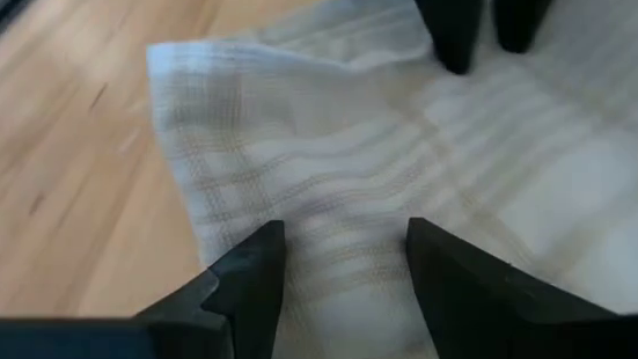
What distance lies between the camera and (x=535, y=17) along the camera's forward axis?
14.5cm

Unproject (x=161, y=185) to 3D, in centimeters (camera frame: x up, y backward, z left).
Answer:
(-0.2, -12.7, 5.3)

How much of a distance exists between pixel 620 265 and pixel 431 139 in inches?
2.56

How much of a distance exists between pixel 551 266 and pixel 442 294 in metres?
0.046

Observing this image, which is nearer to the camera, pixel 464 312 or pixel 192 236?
pixel 464 312

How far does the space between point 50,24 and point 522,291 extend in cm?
21.1

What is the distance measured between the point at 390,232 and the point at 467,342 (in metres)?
0.043

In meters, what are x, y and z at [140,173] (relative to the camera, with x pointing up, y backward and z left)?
(0.002, -0.129, 0.062)

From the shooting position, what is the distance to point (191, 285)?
0.067 meters

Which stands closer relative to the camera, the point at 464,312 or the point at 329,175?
the point at 464,312

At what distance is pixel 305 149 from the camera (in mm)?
128

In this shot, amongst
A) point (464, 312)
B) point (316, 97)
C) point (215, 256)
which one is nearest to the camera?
point (464, 312)

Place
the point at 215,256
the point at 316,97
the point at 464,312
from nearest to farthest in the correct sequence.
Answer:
the point at 464,312 < the point at 215,256 < the point at 316,97

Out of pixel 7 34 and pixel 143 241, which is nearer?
pixel 143 241

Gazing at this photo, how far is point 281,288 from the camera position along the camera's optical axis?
0.096 metres

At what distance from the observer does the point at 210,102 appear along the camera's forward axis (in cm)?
13.3

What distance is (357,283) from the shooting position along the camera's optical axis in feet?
0.349

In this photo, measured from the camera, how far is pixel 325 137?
0.432 ft

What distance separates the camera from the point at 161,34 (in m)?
0.167

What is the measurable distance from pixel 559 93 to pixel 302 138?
0.098 meters

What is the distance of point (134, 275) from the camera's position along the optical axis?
11.1 centimetres

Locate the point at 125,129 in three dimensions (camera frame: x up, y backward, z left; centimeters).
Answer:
(1.9, -13.9, 7.3)
